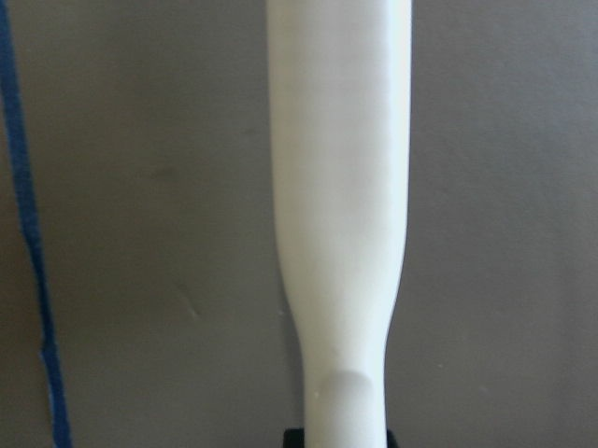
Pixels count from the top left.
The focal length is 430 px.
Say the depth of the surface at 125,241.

22.0 cm

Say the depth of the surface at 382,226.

11.6 cm

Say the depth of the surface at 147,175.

21.6 cm

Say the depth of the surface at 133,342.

22.6 cm

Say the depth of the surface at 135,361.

22.7 cm

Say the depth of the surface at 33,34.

21.0 cm

